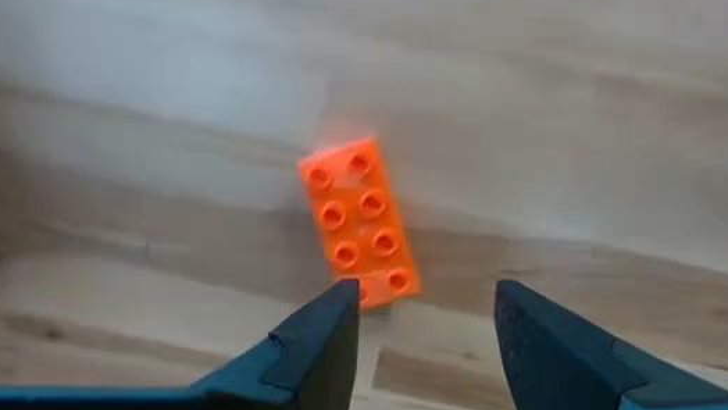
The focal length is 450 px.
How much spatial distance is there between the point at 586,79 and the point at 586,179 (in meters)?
0.04

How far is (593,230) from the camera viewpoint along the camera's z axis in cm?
18.5

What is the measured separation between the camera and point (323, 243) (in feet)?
0.63

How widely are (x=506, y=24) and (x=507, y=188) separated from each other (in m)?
0.07

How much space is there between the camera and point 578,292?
0.19 metres

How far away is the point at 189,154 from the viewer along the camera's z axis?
0.626 ft

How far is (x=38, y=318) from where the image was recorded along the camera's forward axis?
20.1cm

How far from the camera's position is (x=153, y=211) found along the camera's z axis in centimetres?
19.4

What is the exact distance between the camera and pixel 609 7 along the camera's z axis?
178 millimetres

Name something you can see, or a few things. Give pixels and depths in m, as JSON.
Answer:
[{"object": "red-orange two-by-four studded brick", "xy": [359, 221], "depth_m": 0.173}]

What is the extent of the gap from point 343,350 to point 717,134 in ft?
0.62

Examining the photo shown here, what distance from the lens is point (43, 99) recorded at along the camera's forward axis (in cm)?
19.2

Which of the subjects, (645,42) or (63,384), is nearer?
(645,42)

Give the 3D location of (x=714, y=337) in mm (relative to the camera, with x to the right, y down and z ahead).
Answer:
(157, 59, 187)

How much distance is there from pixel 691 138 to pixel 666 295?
0.224ft

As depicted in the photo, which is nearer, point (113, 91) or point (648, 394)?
point (648, 394)

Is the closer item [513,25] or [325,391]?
[325,391]

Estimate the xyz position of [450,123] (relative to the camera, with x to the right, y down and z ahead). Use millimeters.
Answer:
(36, -33, 184)
